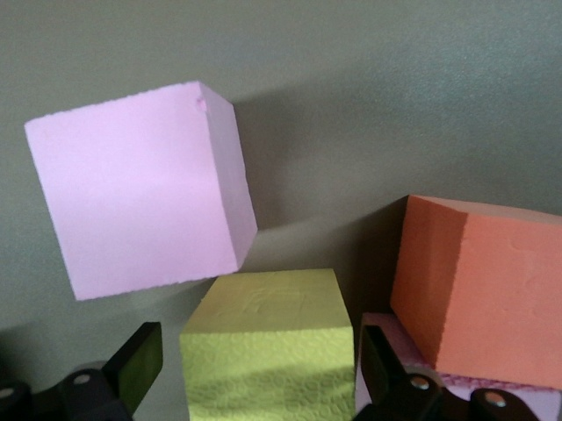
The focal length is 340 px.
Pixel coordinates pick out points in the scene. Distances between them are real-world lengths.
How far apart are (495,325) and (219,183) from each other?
10.7 centimetres

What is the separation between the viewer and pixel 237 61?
0.161m

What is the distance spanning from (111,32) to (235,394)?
0.168 metres

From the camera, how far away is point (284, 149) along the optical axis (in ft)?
0.550

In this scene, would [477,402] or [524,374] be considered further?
[524,374]

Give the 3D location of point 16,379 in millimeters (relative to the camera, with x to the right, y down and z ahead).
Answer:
(-152, 94, 193)

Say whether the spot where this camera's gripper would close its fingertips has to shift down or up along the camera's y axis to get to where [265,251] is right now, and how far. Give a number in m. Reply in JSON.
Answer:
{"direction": "up", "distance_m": 0.043}

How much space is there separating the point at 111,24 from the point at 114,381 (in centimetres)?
15.5

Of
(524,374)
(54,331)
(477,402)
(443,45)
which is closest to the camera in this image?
(477,402)

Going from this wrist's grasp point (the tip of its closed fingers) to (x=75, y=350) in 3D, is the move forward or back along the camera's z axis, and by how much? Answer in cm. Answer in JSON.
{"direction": "forward", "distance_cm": 2.4}

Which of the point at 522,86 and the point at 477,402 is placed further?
the point at 522,86

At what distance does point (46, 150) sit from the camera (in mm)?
110

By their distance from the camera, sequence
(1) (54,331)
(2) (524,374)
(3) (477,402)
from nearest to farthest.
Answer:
(3) (477,402) < (2) (524,374) < (1) (54,331)

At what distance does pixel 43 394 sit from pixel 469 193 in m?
0.192

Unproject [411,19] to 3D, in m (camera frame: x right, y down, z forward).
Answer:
(0.059, -0.091, 0.157)

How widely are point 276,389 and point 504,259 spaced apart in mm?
90

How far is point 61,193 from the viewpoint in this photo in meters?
0.112

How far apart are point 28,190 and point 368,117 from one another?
176 millimetres

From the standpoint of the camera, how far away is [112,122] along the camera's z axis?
108 millimetres

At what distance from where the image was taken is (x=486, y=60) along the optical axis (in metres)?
0.159

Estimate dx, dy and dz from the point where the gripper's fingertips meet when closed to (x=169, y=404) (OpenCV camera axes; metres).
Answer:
(-0.055, 0.047, 0.029)

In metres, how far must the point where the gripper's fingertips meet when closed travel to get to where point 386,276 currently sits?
0.072

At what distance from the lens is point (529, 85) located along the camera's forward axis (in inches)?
6.34

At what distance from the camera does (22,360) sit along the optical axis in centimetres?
19.0

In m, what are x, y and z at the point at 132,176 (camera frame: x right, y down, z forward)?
(-0.049, -0.012, 0.110)

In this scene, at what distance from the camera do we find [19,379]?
0.193 meters

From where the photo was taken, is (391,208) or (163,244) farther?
(391,208)
